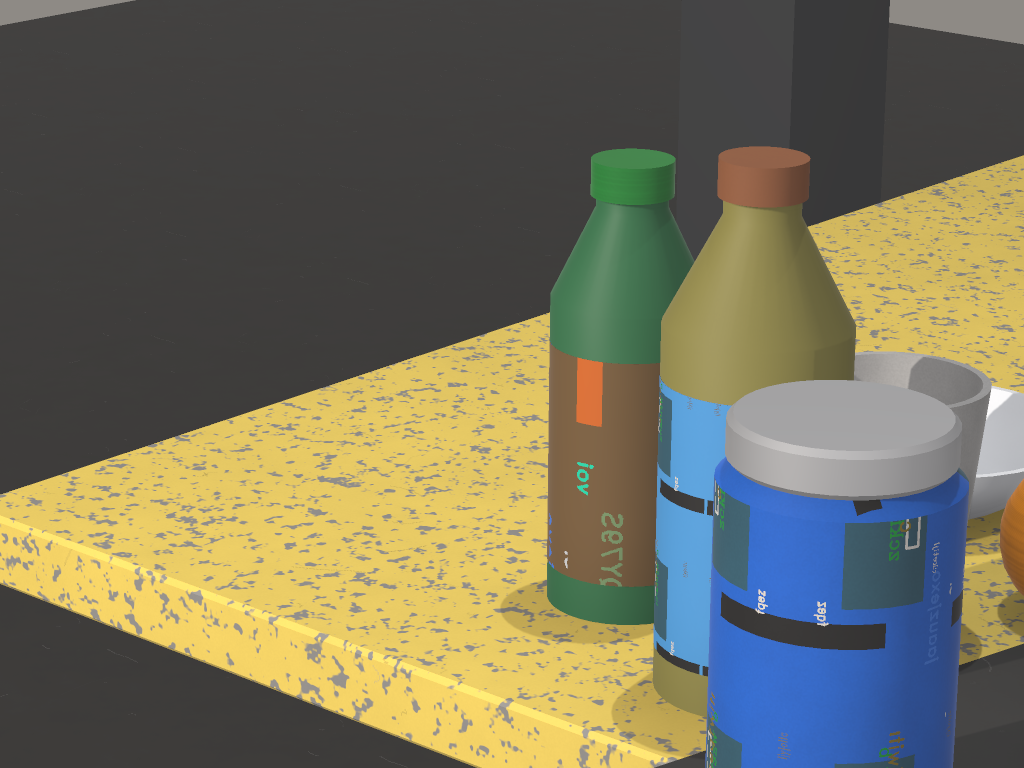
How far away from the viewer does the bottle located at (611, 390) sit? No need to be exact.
1063 mm

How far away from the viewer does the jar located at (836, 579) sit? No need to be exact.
863 mm

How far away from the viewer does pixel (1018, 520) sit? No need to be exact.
1081 mm

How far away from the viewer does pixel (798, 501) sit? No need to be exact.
863 mm

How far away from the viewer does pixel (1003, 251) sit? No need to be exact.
1573 mm

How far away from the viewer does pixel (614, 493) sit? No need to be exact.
1075 mm

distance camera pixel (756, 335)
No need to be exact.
971 mm

